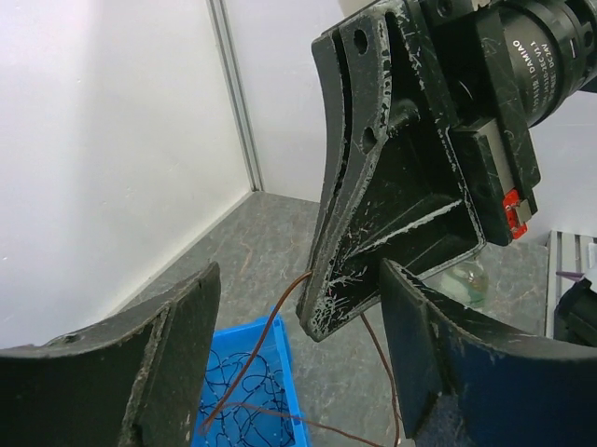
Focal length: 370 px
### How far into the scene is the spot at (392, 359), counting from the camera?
12.9 centimetres

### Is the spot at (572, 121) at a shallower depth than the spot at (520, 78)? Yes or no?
No

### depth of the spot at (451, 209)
14.4 centimetres

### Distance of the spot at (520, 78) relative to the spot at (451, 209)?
5.4 centimetres

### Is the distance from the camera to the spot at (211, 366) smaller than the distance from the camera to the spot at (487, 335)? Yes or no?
No

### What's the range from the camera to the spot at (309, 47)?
76.0 centimetres

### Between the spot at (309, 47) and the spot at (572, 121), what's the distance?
50.5 centimetres

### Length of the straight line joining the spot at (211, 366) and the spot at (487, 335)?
56.6 centimetres

